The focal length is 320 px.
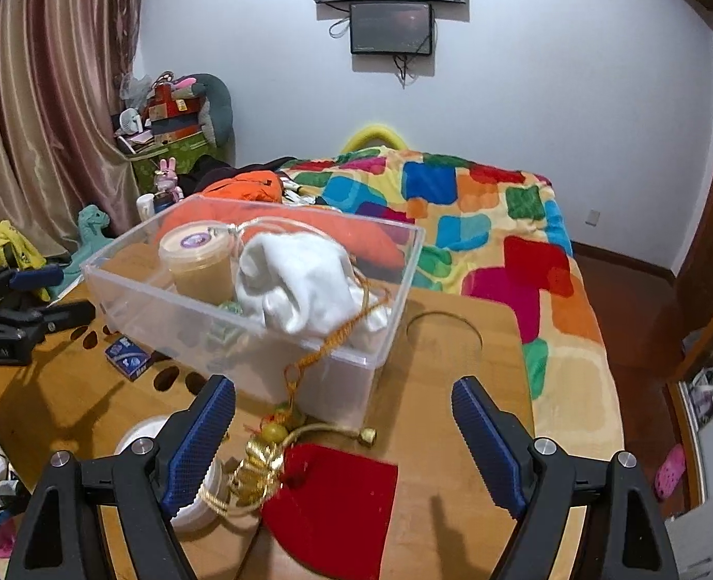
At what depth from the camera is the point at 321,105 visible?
1523mm

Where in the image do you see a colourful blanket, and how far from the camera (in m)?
(492, 234), 0.605 m

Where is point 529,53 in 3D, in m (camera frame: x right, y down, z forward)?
(0.858, -1.149, 1.062)

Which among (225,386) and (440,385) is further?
(440,385)

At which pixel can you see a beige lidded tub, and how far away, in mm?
(200, 262), 231 mm

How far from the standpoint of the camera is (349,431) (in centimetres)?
18.7

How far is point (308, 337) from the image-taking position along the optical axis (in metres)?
0.151

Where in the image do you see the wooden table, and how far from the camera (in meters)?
(455, 368), 0.239 meters

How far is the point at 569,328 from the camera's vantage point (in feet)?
1.401

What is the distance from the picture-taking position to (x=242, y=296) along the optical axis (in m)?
0.194

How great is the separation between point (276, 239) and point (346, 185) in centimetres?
65.5

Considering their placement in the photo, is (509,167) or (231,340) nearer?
(231,340)

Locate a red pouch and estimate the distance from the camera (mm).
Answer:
(342,508), 141 mm

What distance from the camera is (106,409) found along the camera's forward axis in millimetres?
174

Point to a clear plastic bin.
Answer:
(336,389)

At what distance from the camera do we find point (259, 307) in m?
0.187

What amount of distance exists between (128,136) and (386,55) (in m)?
1.556

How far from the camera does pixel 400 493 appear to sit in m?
0.157

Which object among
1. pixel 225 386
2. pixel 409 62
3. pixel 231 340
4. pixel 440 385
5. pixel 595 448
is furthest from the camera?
pixel 409 62

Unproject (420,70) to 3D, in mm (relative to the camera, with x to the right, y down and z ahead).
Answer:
(329, -1086, 1289)

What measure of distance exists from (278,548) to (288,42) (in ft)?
6.283

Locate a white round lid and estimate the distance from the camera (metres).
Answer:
[195, 517], 0.113 metres

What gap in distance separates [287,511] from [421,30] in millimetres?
1666
